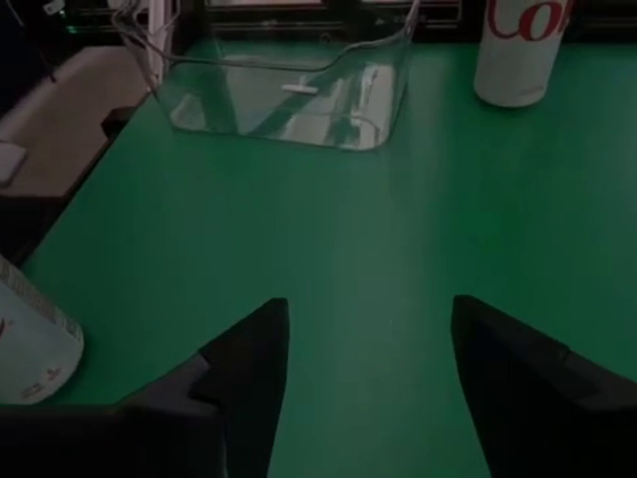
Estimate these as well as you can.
### What's the camera depth reading for the surface at 150,368 (cm)?
28.4 cm.

### I want to know how far the surface at 499,276 is from the surface at 601,152. Report lengths in cm.
16.4 cm.

### Tell me the distance from the viewpoint to the surface at 499,276. Report lengths in cm.
29.8 cm.

### Could you figure out which of the surface at 540,268 and the surface at 601,152 is farther away?
The surface at 601,152.

